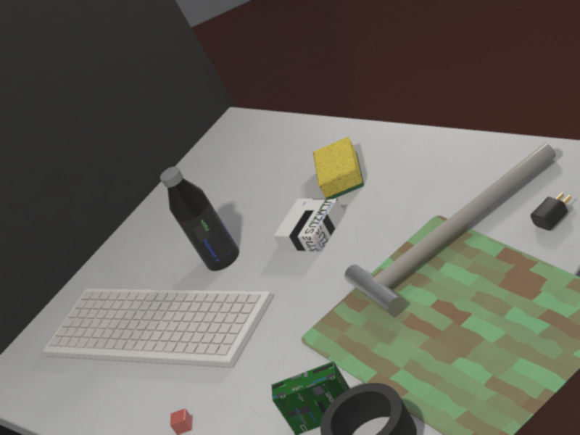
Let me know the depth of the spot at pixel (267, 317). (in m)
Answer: 1.75
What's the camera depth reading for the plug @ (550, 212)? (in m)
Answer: 1.62
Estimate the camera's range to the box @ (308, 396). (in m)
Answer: 1.51
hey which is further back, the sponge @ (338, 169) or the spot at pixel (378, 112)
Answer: spot at pixel (378, 112)
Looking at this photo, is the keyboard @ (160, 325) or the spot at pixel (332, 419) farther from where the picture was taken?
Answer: keyboard @ (160, 325)
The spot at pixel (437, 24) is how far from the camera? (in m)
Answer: 3.41
